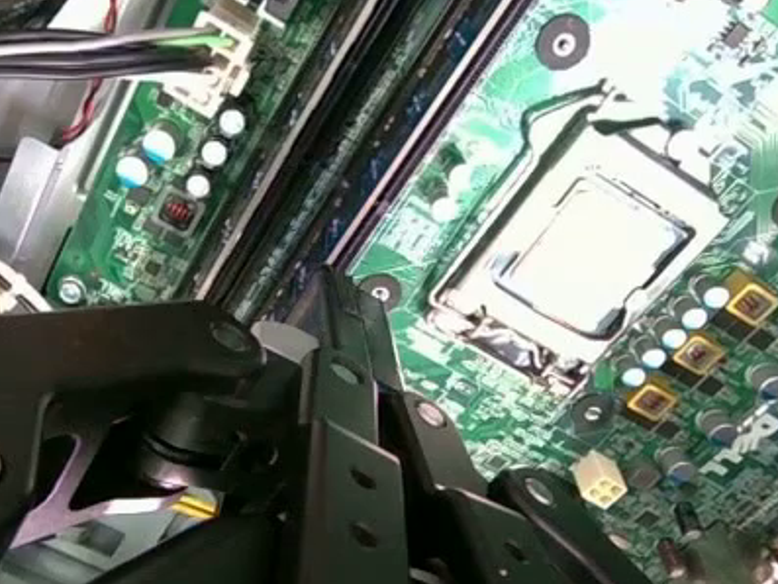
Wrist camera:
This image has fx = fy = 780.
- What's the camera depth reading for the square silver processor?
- about 0.192 m
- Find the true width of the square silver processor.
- about 0.050 m
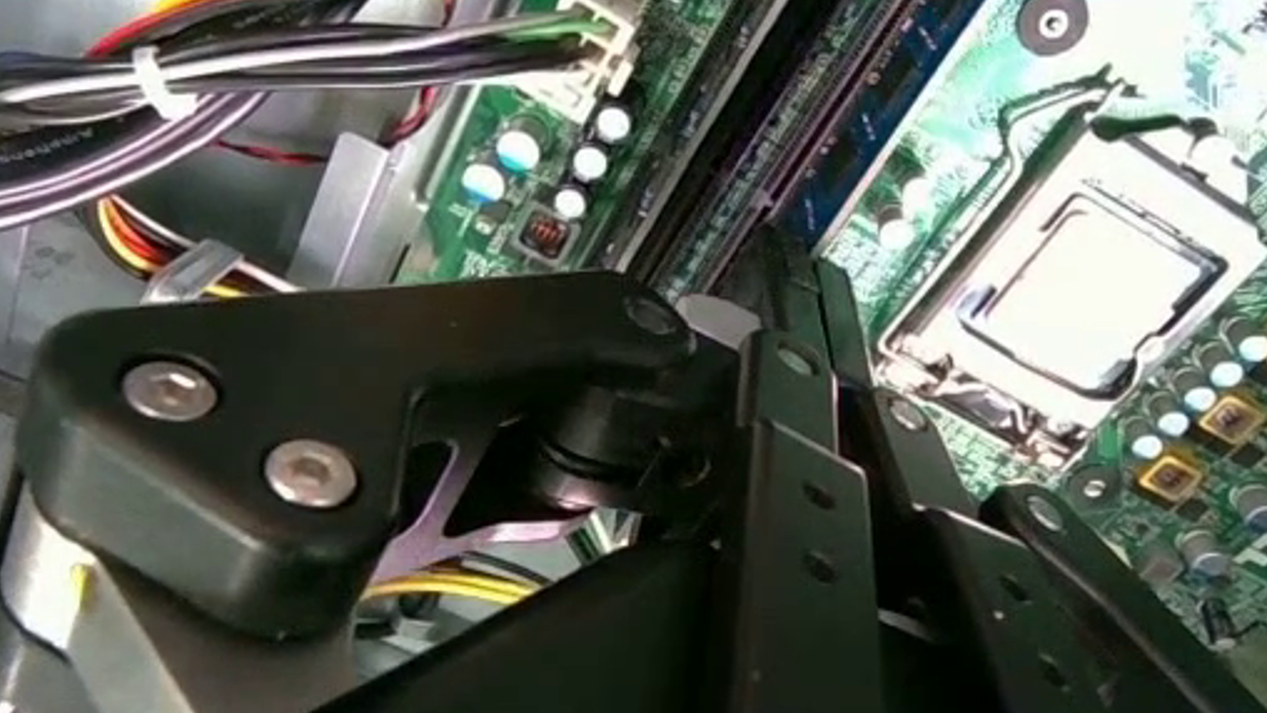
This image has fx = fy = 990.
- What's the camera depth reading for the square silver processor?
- about 0.184 m
